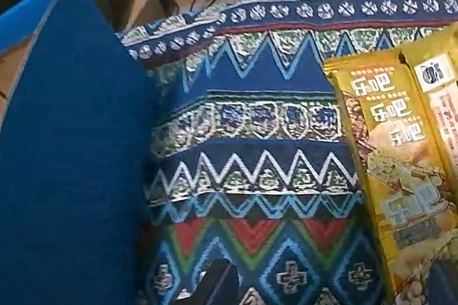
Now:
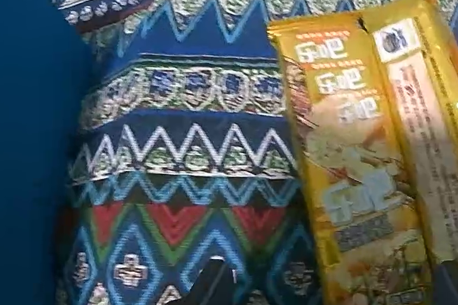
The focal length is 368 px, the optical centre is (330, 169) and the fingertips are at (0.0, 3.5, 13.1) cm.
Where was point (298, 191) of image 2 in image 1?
[357, 203]
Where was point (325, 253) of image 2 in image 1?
[387, 250]
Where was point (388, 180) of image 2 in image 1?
[434, 190]
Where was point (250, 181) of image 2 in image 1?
[316, 197]
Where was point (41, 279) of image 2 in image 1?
[121, 289]
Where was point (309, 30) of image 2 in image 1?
[361, 67]
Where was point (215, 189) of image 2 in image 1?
[286, 204]
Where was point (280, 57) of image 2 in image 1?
[337, 91]
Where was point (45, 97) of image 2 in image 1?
[122, 129]
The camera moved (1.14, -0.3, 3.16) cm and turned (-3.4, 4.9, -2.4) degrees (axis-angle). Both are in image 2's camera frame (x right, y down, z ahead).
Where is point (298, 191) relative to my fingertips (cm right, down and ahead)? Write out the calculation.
Same point in image 1: (357, 203)
Lens distortion: small
Without the rotation = (357, 203) rotated by (3.4, -4.9, 2.4) degrees = (324, 181)
Disparity in x = 324 - 298 = 26 px
Pixels from centre = 324 - 330 = -6 px
Depth = (focal length × move right - pixels from centre × move ahead) / disparity = (368 × 1.14 - (-6) × 3.16) / 26 = (419.52 - (-18.96)) / 26 = 438.48 / 26 = 16.9 cm
Right of the camera = (x - centre x) × depth / focal length = (298 - 330) × 16.9 / 368 = -1.5 cm
Down from the camera = (y - centre y) × depth / focal length = (191 - 169) × 16.9 / 368 = 1.0 cm
From the fingertips = (right, down, depth) - fingertips = (-1.5, 1.0, 16.9) - (0.0, 3.5, 13.1) = (-1.5, -2.5, 3.8) cm
Between the fingers? no
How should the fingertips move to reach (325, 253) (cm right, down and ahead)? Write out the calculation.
Same point in image 1: (387, 250)
Lens distortion: small
Without the rotation = (387, 250) rotated by (3.4, -4.9, 2.4) degrees = (352, 228)
Disparity in x = 352 - 325 = 27 px
Pixels from centre = 352 - 330 = 22 px
Depth = (focal length × move right - pixels from centre × move ahead) / disparity = (368 × 1.14 - 22 × 3.16) / 27 = (419.52 - 69.52) / 27 = 350 / 27 = 13.0 cm
Right of the camera = (x - centre x) × depth / focal length = (325 - 330) × 13.0 / 368 = -0.2 cm
Down from the camera = (y - centre y) × depth / focal length = (253 - 169) × 13.0 / 368 = 3.0 cm
From the fingertips = (right, down, depth) - fingertips = (-0.2, 3.0, 13.0) - (0.0, 3.5, 13.1) = (-0.2, -0.5, -0.1) cm
Between the fingers? yes
